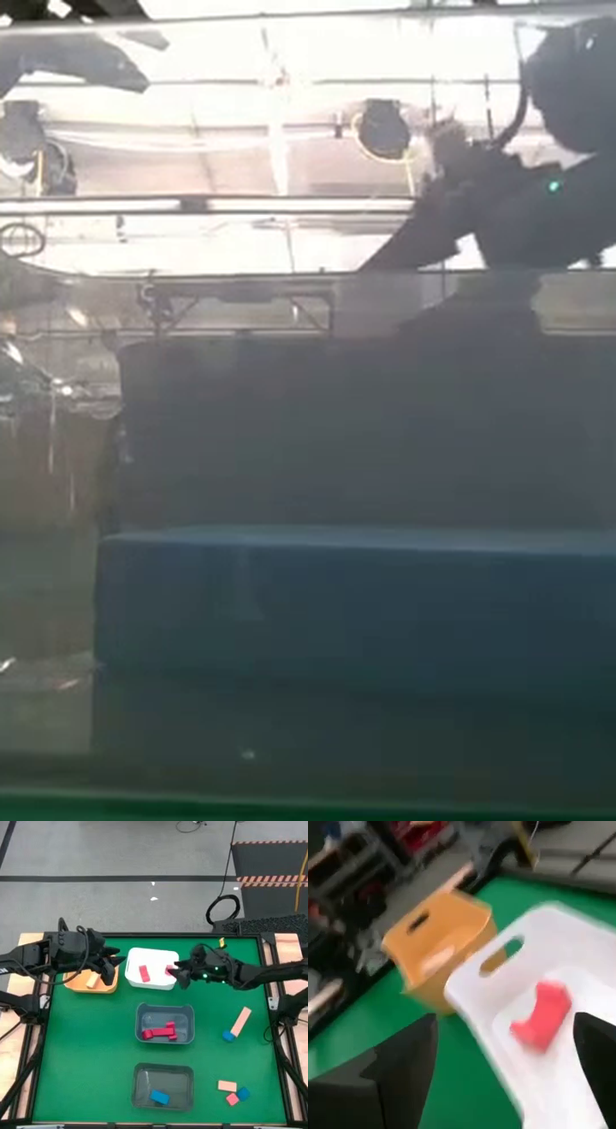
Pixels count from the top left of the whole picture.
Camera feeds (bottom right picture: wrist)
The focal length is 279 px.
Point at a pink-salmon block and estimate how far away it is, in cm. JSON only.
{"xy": [541, 1016], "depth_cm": 26.8}
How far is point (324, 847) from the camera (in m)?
3.103
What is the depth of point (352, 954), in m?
0.540
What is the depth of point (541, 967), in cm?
29.5
